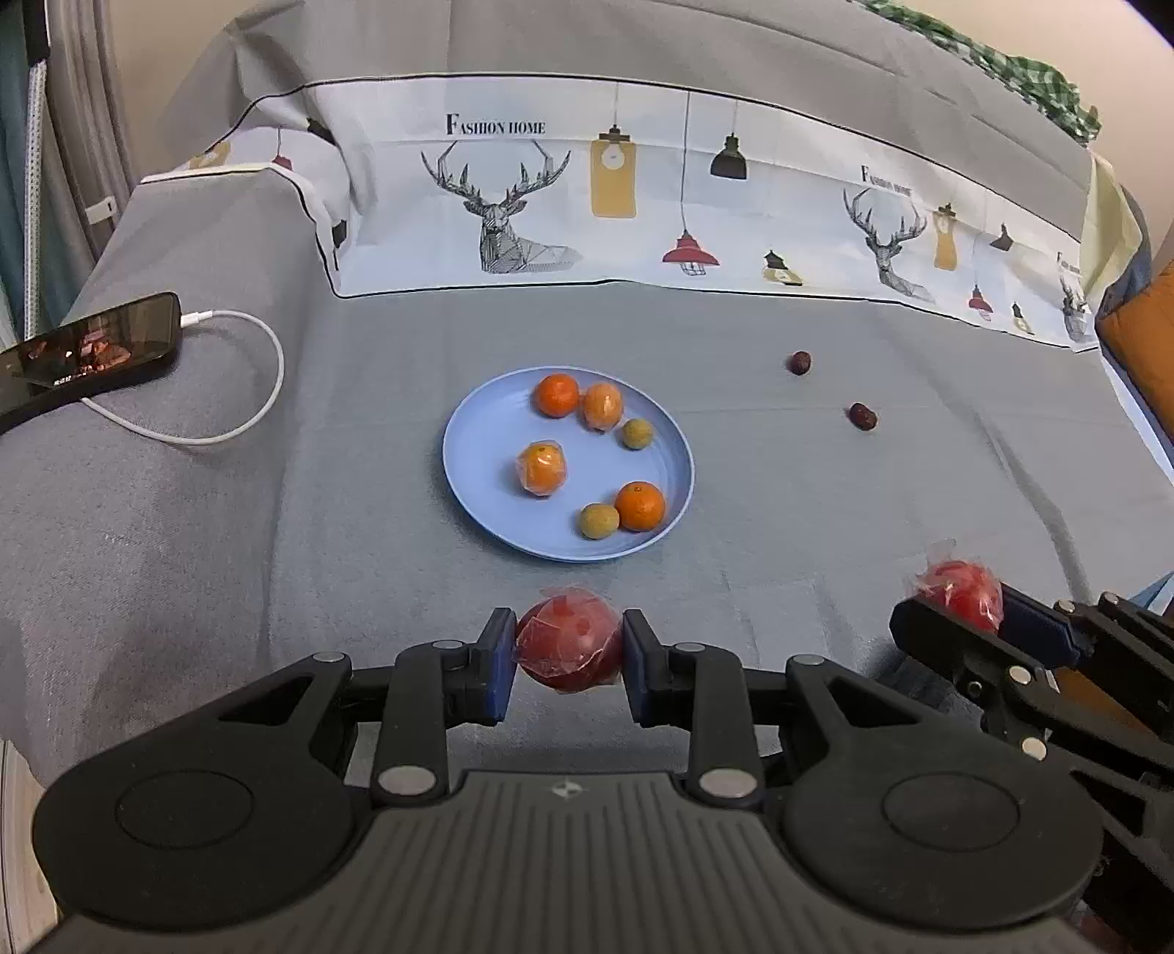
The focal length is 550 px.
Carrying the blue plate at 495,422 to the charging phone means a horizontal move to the left in the frame.
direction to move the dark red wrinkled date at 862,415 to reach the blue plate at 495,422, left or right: left
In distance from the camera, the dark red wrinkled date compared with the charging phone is farther.
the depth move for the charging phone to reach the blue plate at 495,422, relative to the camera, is farther
